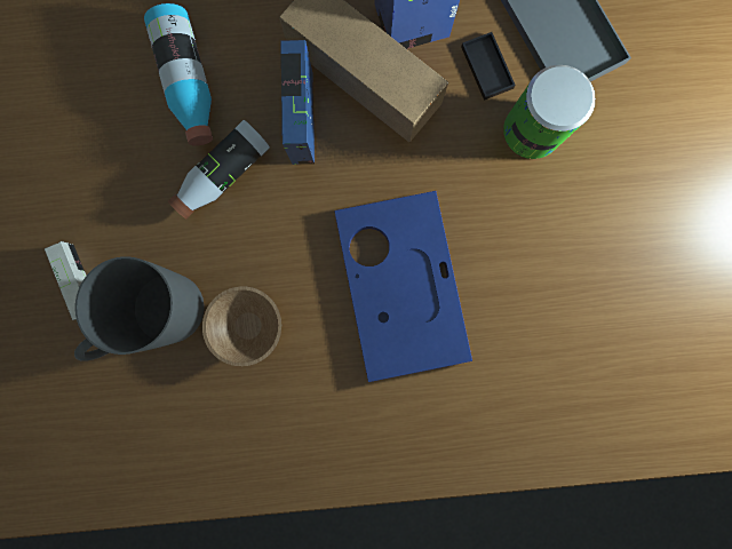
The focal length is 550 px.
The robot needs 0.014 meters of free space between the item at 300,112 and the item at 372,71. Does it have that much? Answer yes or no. No.
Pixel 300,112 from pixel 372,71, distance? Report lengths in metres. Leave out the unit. 0.099
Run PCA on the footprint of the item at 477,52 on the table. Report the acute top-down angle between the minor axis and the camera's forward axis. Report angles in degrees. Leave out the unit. 68
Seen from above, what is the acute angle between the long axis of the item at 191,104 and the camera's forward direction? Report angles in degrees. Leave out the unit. 14
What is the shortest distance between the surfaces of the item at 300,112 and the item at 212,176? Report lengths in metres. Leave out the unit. 0.025
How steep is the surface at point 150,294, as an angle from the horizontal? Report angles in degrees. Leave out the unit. 0
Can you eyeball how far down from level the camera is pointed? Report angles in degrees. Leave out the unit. 85
